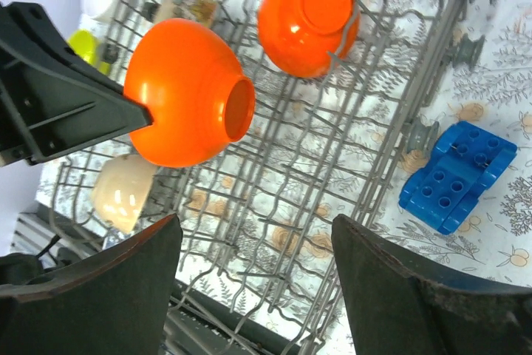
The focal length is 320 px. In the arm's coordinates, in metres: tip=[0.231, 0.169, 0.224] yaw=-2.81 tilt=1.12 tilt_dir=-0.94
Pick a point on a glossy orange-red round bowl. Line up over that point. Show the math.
Glossy orange-red round bowl: pixel (301, 24)
Where the gripper would land: (367, 227)
Error right in the picture ~ -0.030 m
Error up in the picture ~ 0.190 m
Picture right, in the arm's axes = (cos(yaw), sin(yaw)) = (cos(-2.81), sin(-2.81)) = (-0.946, -0.326)
Picture up, in the arm's axes = (-sin(yaw), cos(yaw)) = (0.326, -0.946)
Move = error right * picture right + error up * picture up = -0.030 * (-0.946, -0.326) + 0.190 * (0.326, -0.946) = (0.090, -0.170) m
Goal = tip + move = (0.231, 0.169) + (0.090, -0.170) = (0.321, -0.001) m
Distance to move = sqrt(0.090**2 + (-0.170)**2) = 0.192 m
Lined up before moving (within 0.02 m)? 0.192 >= 0.02, so no
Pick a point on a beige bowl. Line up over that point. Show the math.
Beige bowl: pixel (122, 188)
Where the gripper would land: (367, 227)
Error right in the picture ~ -0.279 m
Error up in the picture ~ 0.050 m
Picture right, in the arm's axes = (cos(yaw), sin(yaw)) = (cos(-2.81), sin(-2.81)) = (-0.946, -0.326)
Picture up, in the arm's axes = (-sin(yaw), cos(yaw)) = (0.326, -0.946)
Move = error right * picture right + error up * picture up = -0.279 * (-0.946, -0.326) + 0.050 * (0.326, -0.946) = (0.280, 0.044) m
Goal = tip + move = (0.231, 0.169) + (0.280, 0.044) = (0.511, 0.213) m
Distance to move = sqrt(0.280**2 + 0.044**2) = 0.283 m
Lined up before moving (within 0.02 m)? 0.283 >= 0.02, so no
